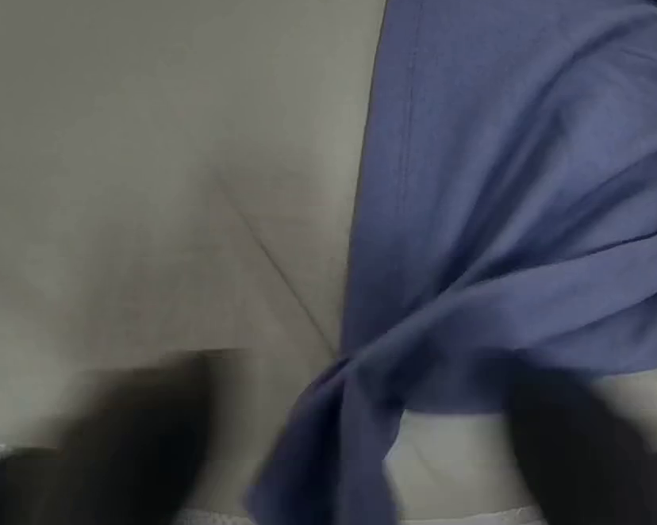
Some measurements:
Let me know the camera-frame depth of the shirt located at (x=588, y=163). about 20.5 cm
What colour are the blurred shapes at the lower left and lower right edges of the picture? The blurred shapes are black.
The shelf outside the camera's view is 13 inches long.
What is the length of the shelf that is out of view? 13 inches
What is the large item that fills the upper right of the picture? A piece of blue fabric, possibly a garment
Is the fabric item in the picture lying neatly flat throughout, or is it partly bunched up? Partly bunched up
